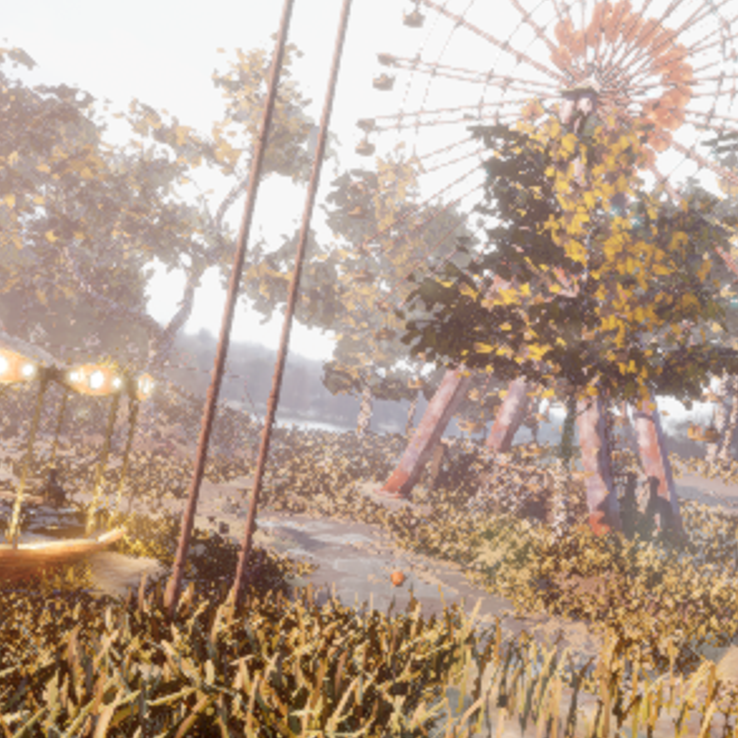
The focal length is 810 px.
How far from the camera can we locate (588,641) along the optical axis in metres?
23.5

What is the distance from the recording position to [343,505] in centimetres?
4257

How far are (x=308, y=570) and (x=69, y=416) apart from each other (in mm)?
38671

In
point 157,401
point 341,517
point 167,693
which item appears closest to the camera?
point 167,693

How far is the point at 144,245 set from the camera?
66676 mm

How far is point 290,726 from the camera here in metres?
8.40

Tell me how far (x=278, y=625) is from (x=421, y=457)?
130 ft

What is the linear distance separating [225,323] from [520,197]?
23.6 m

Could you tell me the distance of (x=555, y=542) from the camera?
3349 cm

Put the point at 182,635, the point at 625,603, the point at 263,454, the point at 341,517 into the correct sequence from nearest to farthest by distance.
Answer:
the point at 182,635, the point at 263,454, the point at 625,603, the point at 341,517

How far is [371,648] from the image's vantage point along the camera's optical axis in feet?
35.7

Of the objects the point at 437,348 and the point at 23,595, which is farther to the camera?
the point at 437,348

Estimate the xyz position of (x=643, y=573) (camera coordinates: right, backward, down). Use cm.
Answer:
(1011, -2868, 738)

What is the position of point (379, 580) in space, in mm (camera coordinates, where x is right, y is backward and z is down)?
(520, -27653, 7129)

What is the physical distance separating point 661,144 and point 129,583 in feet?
139

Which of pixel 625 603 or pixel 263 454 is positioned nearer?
pixel 263 454

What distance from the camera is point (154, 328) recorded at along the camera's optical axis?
70.7 m

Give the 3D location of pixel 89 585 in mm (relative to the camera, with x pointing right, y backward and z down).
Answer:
(-5672, -17551, 4467)

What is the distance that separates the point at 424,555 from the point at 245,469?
1719 centimetres

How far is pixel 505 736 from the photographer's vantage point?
10.6m

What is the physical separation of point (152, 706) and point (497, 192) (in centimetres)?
2955

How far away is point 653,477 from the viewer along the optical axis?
45.6 metres
